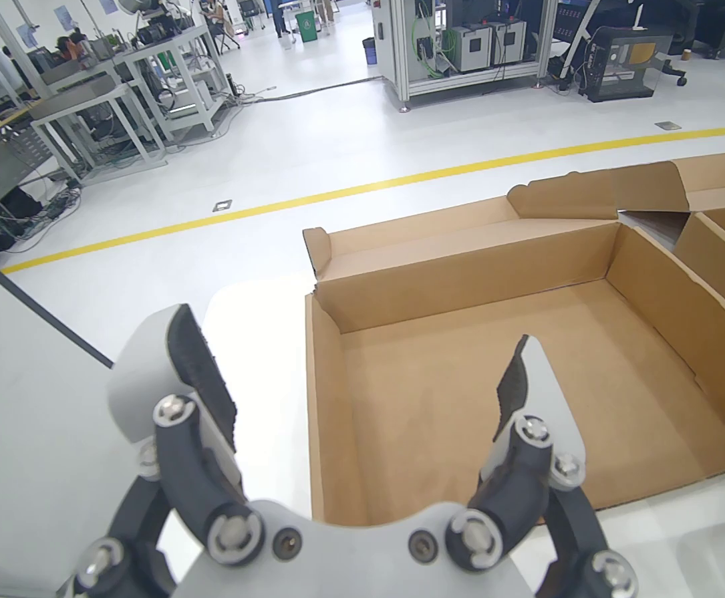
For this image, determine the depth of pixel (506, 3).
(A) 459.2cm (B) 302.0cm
B
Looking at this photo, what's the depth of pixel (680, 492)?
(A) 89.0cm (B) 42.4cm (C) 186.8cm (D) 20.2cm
D
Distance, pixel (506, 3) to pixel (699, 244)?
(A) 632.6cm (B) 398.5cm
B
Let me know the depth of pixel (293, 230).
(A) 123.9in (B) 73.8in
B
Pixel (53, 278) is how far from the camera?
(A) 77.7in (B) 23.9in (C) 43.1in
A
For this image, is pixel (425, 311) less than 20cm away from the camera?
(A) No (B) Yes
A
